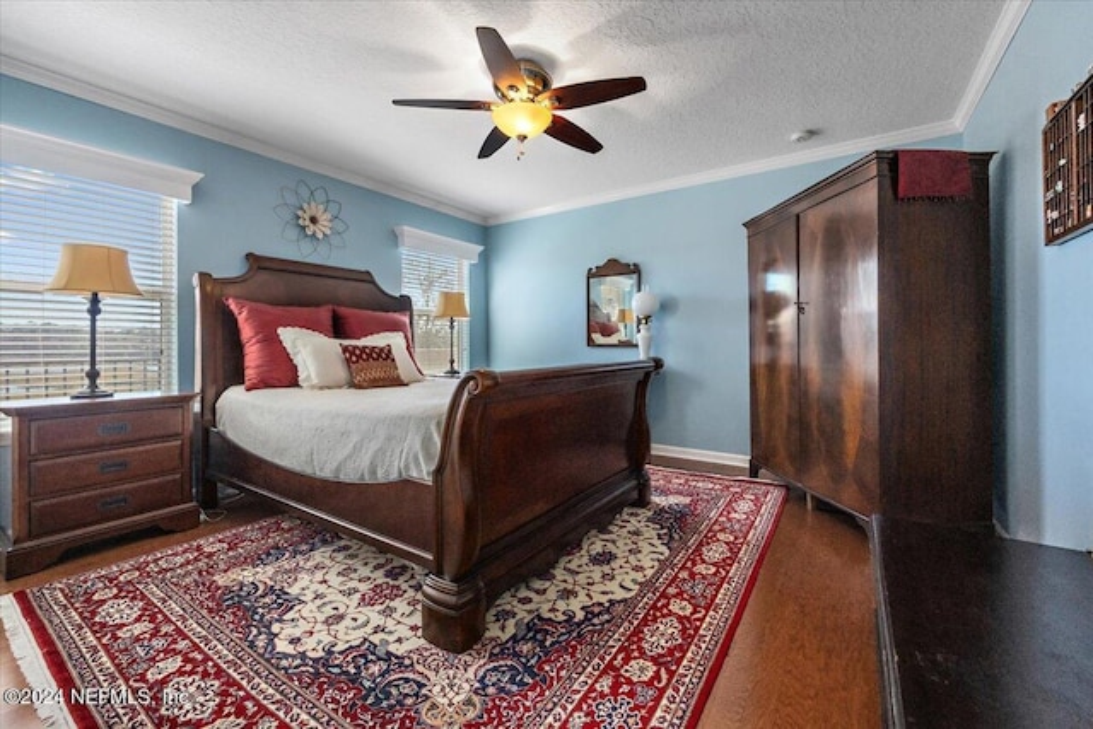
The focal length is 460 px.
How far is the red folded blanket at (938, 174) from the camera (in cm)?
216.4
